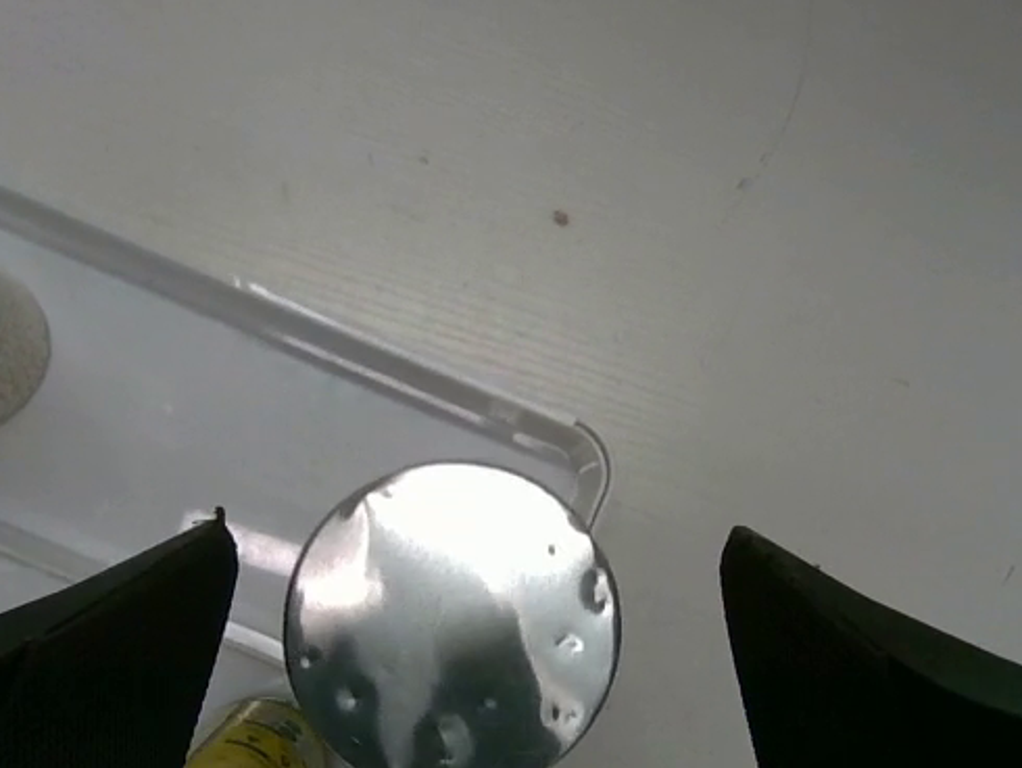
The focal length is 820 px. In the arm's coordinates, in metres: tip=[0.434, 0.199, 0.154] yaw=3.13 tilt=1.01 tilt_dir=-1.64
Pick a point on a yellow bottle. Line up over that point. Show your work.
Yellow bottle: at (249, 766)
Going straight down, the gripper lands at: (474, 545)
Gap right in the image ≈ -0.054 m
Gap up in the image ≈ -0.056 m
Image right, in the arm's axes = (cos(yaw), sin(yaw)) = (cos(3.13), sin(3.13)) = (-1.000, 0.012)
Image up, in the arm's axes = (-sin(yaw), cos(yaw)) = (-0.012, -1.000)
Move = gap right × image right + gap up × image up = -0.054 × (-1.000, 0.012) + (-0.056) × (-0.012, -1.000) = (0.055, 0.055) m
Goal = tip + move = (0.434, 0.199) + (0.055, 0.055) = (0.489, 0.254) m
Distance to move = √(0.055² + 0.055²) = 0.078 m
Already lined up (within 0.02 m)? 0.078 ≥ 0.02, so no
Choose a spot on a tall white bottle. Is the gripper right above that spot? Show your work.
Tall white bottle: at (453, 627)
Going straight down, the gripper lands at: (474, 545)
Gap right in the image ≈ -0.004 m
Gap up in the image ≈ -0.014 m
Image right, in the arm's axes = (cos(yaw), sin(yaw)) = (cos(3.13), sin(3.13)) = (-1.000, 0.012)
Image up, in the arm's axes = (-sin(yaw), cos(yaw)) = (-0.012, -1.000)
Move = gap right × image right + gap up × image up = -0.004 × (-1.000, 0.012) + (-0.014) × (-0.012, -1.000) = (0.004, 0.014) m
Goal = tip + move = (0.434, 0.199) + (0.004, 0.014) = (0.438, 0.213) m
Distance to move = √(0.004² + 0.014²) = 0.015 m
Lined up (within 0.02 m)? 0.015 < 0.02, so yes
